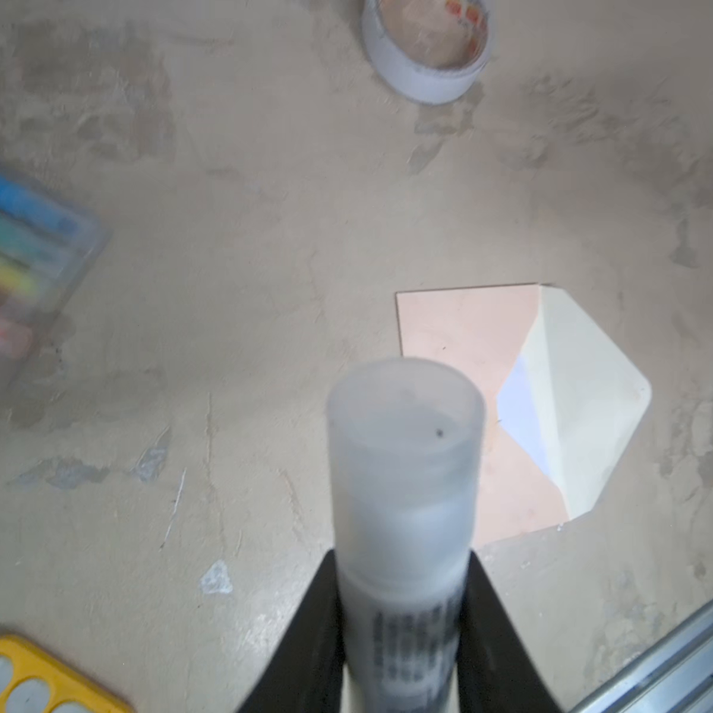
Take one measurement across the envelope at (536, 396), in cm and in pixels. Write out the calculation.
Actual span: about 16.7 cm
Edges: (495, 286), (580, 515)
Span in the image = sqrt((580 - 495)^2 + (515 - 286)^2) = 244 px
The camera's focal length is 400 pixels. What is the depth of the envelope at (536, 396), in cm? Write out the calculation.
Depth = focal length * actual span / span in the image = 400 * 16.7 / 244 = 27.4 cm
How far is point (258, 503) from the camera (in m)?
0.229
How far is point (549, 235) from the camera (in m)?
0.308
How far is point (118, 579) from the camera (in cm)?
20.8
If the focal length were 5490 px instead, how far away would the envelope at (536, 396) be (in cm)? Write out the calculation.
Depth = focal length * actual span / span in the image = 5490 * 16.7 / 244 = 375.8 cm
